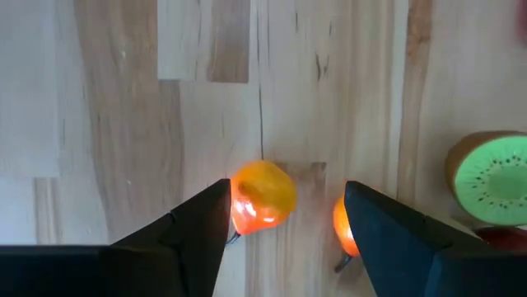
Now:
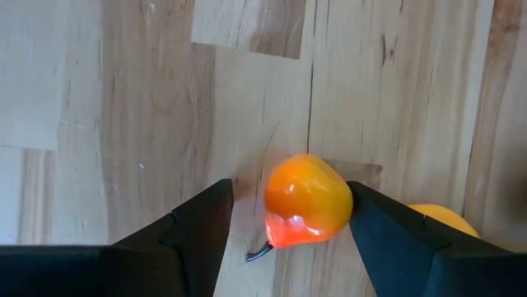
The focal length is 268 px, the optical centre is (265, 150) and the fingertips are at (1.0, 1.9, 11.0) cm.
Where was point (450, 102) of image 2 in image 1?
[378, 106]
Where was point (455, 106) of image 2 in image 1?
[383, 109]
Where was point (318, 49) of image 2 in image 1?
[263, 73]
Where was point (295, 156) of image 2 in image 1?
[252, 163]
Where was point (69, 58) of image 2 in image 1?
[61, 102]
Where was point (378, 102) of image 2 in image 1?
[317, 111]
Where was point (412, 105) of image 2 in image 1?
[347, 110]
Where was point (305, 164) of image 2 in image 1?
[260, 169]
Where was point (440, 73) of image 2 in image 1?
[368, 82]
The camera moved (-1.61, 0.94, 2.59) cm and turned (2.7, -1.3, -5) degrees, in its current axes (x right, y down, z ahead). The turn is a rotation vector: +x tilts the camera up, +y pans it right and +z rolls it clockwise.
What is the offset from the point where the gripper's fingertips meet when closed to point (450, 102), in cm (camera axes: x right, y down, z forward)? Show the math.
In image 1: (378, 106)
Lens distortion: small
With the camera's turn undone = (378, 106) rotated by (-2.7, 1.3, 5) degrees = (387, 129)
Disparity in x = 387 - 450 = -63 px
Pixels from centre = 387 - 265 = 122 px
Depth = (focal length * move right - pixels from centre * move ahead) / disparity = (268 * (-1.61) - 122 * 2.59) / (-63) = (-431.48 - 315.98) / (-63) = -747.46 / (-63) = 11.9 cm
Right of the camera = (x - centre x) * depth / focal length = (450 - 265) * 11.9 / 268 = 8.2 cm
Down from the camera = (y - centre y) * depth / focal length = (102 - 150) * 11.9 / 268 = -2.1 cm
Offset = (right, down, depth) - fingertips = (8.2, -2.1, 11.9) - (1.0, 1.9, 11.0) = (7.2, -4.0, 0.9) cm
Would closing now pinch that exact spot? no
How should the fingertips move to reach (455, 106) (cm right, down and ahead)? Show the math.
In image 1: (383, 109)
Lens distortion: small
With the camera's turn undone = (383, 109) rotated by (-2.7, 1.3, 5) degrees = (392, 132)
Disparity in x = 392 - 455 = -63 px
Pixels from centre = 392 - 265 = 127 px
Depth = (focal length * move right - pixels from centre * move ahead) / disparity = (268 * (-1.61) - 127 * 2.59) / (-63) = (-431.48 - 328.93) / (-63) = -760.41 / (-63) = 12.1 cm
Right of the camera = (x - centre x) * depth / focal length = (455 - 265) * 12.1 / 268 = 8.6 cm
Down from the camera = (y - centre y) * depth / focal length = (106 - 150) * 12.1 / 268 = -2.0 cm
Offset = (right, down, depth) - fingertips = (8.6, -2.0, 12.1) - (1.0, 1.9, 11.0) = (7.6, -3.9, 1.1) cm
Would closing now pinch that exact spot? no
